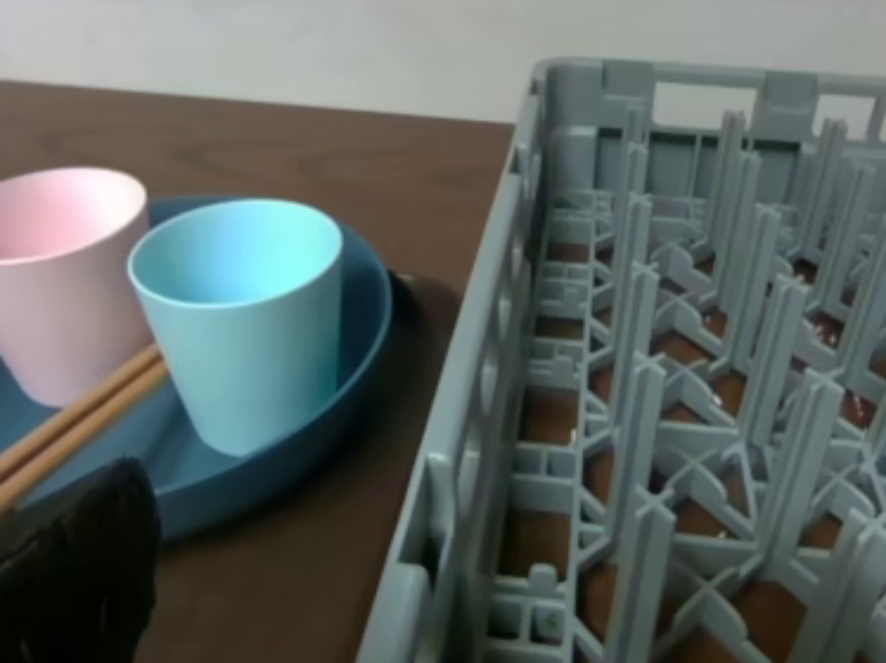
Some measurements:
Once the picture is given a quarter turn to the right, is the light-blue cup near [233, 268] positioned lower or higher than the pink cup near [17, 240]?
lower
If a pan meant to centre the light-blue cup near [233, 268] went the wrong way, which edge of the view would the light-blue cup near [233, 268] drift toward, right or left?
left
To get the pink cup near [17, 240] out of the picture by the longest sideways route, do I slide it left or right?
right
